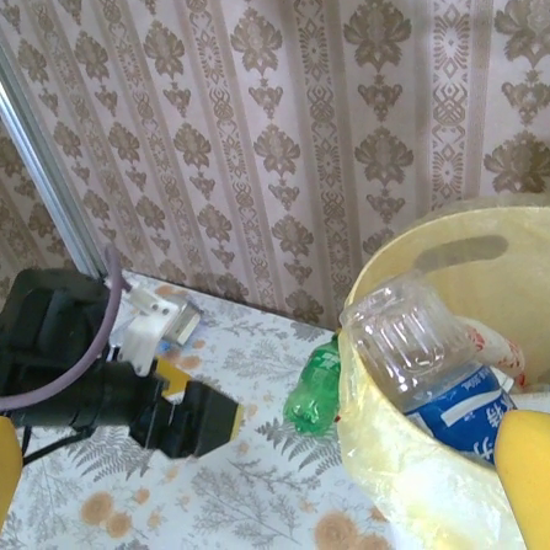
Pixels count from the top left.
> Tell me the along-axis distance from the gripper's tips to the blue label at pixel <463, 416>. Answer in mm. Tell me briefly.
About 135 millimetres.
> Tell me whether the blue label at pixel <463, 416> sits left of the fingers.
No
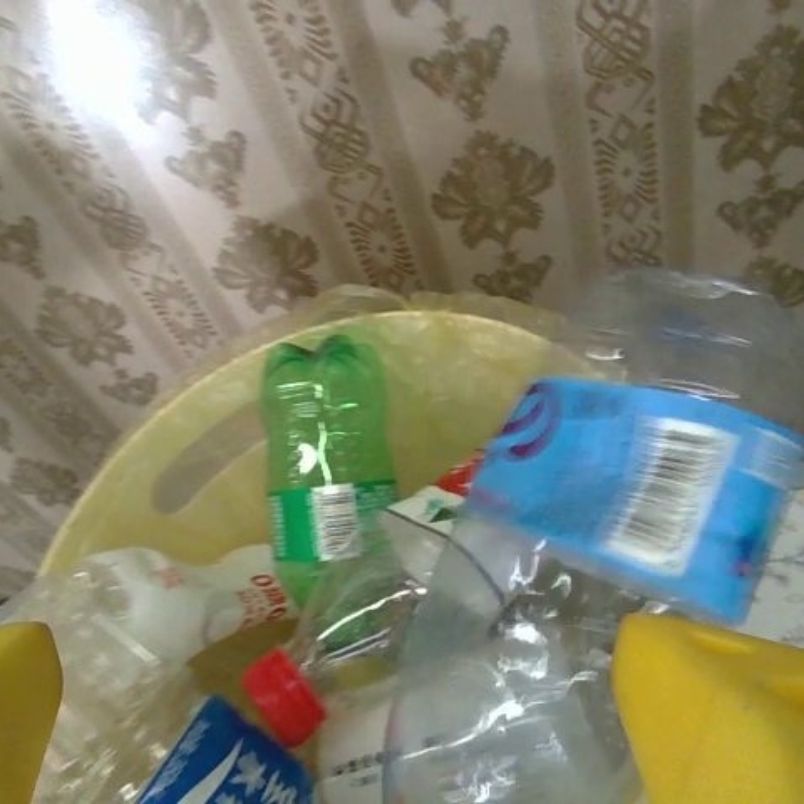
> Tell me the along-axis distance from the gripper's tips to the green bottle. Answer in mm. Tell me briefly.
About 174 millimetres.
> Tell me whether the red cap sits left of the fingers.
Yes
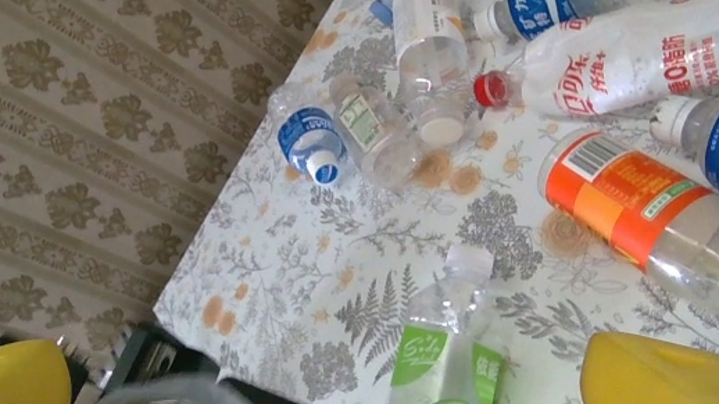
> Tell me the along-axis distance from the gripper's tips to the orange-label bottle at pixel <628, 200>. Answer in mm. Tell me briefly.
About 188 millimetres.
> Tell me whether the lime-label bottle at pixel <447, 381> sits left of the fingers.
No
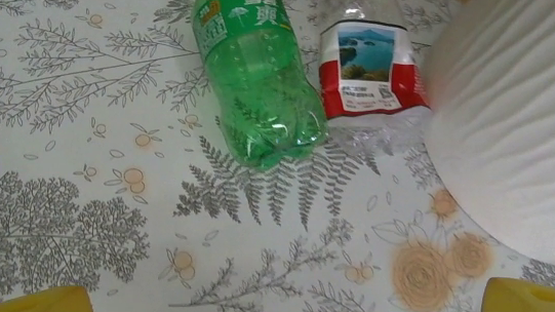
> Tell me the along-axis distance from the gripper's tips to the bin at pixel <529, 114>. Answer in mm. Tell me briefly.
About 122 millimetres.
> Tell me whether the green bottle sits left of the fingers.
Yes
